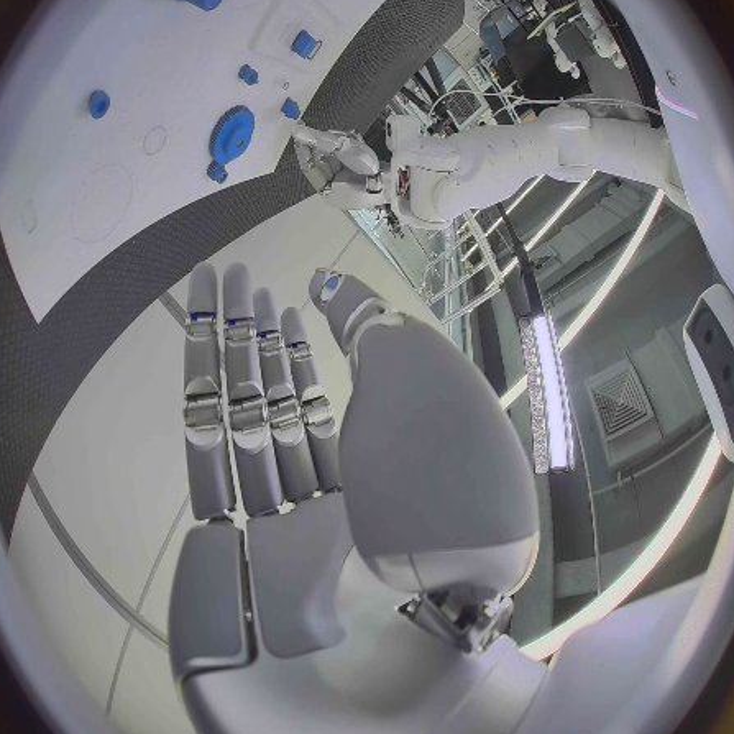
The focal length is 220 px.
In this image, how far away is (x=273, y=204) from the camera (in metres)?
0.465

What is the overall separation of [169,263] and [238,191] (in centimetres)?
15.1

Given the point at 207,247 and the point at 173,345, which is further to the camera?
the point at 173,345

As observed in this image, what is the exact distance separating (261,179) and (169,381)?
3.481 feet

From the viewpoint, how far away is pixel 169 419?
864 millimetres

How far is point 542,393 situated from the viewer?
0.507 metres

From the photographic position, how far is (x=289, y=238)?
1228 mm

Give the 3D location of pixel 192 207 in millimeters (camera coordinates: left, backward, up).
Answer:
(246, -224, 180)

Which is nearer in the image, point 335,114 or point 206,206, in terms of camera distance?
point 206,206

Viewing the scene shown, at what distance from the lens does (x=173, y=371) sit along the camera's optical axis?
35.69 inches

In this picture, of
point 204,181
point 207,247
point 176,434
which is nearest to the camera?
point 204,181

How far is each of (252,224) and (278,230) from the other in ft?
2.879

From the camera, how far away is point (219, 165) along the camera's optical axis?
0.627 ft

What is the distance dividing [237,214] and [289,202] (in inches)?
9.69

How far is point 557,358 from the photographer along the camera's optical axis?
0.493 meters

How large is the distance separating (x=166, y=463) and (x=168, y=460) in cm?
1.7

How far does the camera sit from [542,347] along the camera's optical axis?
533 mm

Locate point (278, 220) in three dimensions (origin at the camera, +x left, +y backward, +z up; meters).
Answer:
(0.533, -1.169, 0.707)

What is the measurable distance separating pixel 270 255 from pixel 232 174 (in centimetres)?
105.6

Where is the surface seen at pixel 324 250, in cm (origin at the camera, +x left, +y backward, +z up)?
(27.2, -133.9, 60.0)

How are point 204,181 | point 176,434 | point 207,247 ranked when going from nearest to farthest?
point 204,181
point 207,247
point 176,434

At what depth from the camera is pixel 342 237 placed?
138.0 centimetres
